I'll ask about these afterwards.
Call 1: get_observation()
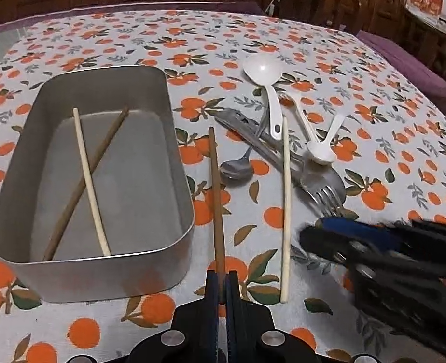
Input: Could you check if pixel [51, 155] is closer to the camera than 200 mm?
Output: nope
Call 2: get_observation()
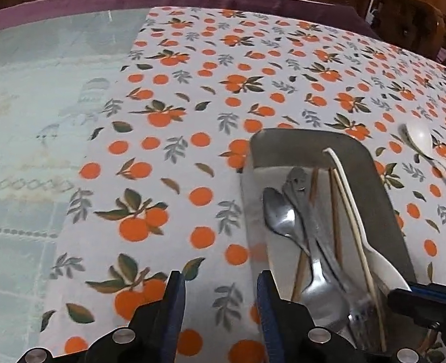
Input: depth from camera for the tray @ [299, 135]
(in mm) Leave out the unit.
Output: 271
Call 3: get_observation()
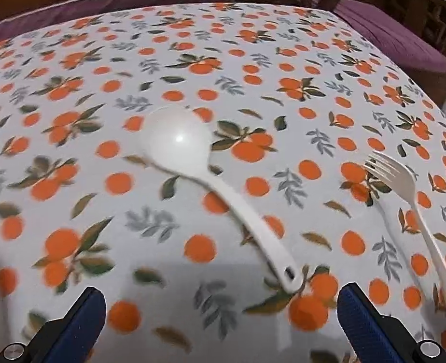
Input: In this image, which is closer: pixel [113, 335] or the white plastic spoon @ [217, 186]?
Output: pixel [113, 335]
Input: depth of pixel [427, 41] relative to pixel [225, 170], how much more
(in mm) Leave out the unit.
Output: 698
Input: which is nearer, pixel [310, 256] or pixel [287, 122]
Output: pixel [310, 256]
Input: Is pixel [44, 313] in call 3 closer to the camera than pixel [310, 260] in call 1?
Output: yep
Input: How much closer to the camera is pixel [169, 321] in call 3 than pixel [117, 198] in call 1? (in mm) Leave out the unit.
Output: 61
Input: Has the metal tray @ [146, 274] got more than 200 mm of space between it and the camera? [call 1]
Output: nope
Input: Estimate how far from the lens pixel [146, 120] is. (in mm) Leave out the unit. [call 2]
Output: 332
